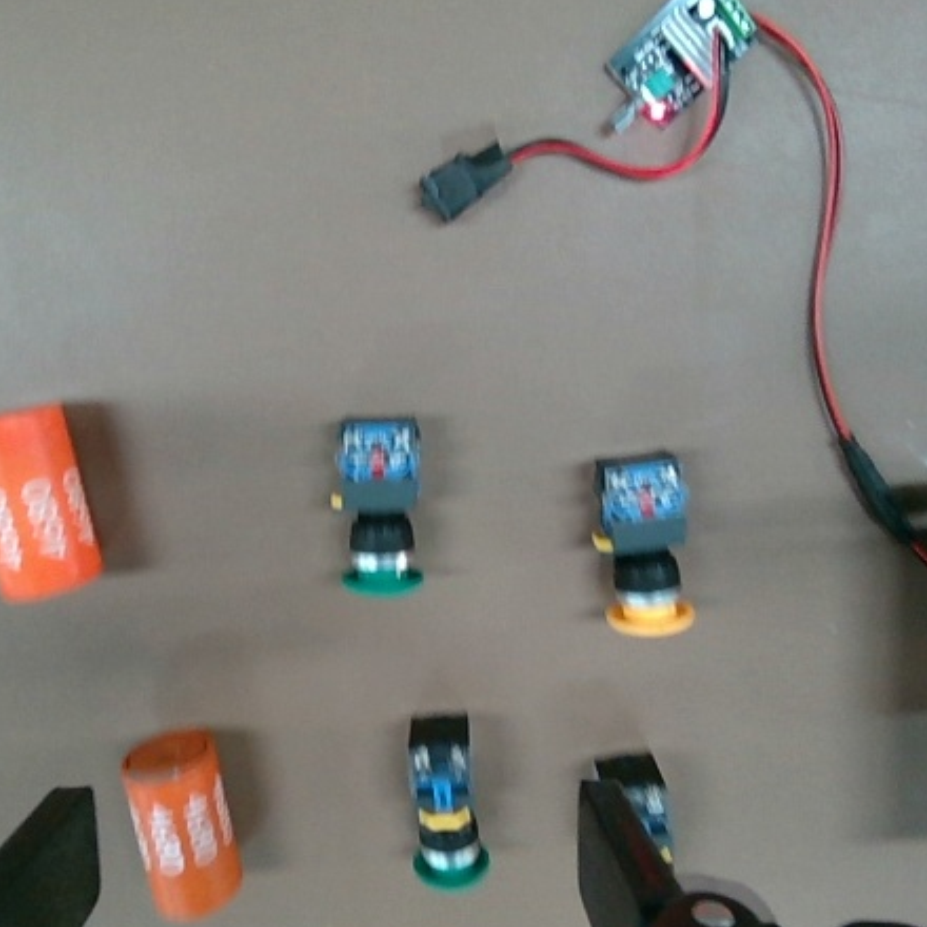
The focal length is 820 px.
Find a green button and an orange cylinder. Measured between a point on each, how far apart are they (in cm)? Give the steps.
Green button: at (445, 803), depth ≈ 38.3 cm
Orange cylinder: at (182, 824), depth ≈ 38.6 cm
Offset across the image ≈ 12.5 cm
Depth offset = 38.6 - 38.3 = 0.3 cm
Total distance = √(offset across the image² + depth offset²) = √(12.5² + 0.3²) = 12.5 cm
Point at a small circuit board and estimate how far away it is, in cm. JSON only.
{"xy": [681, 51], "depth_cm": 32.4}
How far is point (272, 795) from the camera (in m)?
0.428
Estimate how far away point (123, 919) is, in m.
0.451
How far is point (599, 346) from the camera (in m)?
0.364
